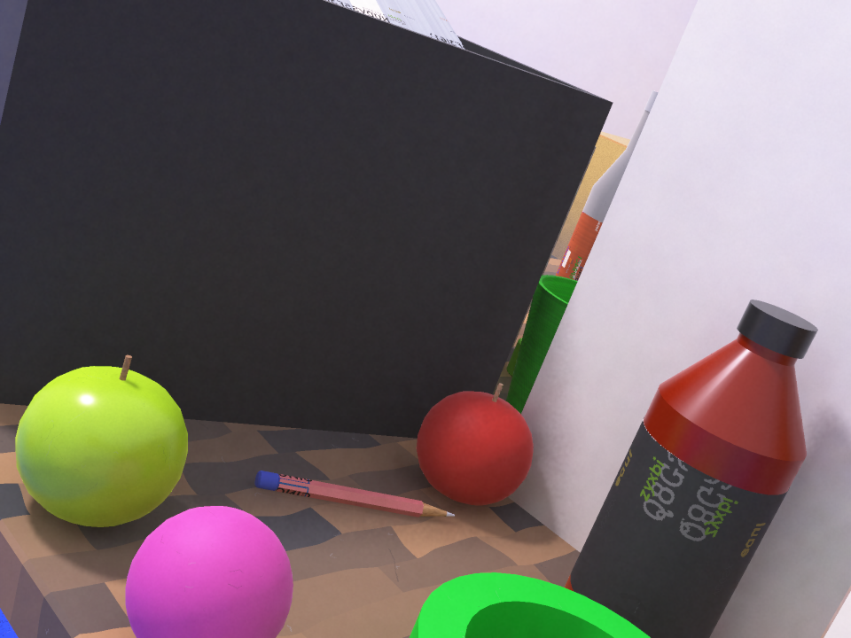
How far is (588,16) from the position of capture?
9.118ft

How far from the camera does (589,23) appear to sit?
2.783m

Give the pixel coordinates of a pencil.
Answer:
(346, 495)

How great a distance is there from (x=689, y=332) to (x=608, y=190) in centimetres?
37.2

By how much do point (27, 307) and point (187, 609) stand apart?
194 millimetres

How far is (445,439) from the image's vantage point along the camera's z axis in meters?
0.501

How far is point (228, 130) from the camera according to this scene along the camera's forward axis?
448 millimetres

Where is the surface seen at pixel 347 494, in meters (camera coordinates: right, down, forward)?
(-0.038, 0.086, 0.478)

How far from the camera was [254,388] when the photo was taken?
51.6 cm

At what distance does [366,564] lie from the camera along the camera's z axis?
0.440m

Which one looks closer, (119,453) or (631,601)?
(119,453)

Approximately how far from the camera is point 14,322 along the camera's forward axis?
0.442 metres

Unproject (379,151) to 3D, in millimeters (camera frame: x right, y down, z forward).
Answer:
(-23, -83, 488)

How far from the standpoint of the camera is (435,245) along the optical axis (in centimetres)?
52.7

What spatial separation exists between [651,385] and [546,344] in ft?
0.476

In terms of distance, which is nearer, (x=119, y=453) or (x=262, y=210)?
(x=119, y=453)

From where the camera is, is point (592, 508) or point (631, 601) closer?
point (631, 601)

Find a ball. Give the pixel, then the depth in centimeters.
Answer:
(209, 578), 31.3 centimeters

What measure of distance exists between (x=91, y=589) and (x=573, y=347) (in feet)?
0.898
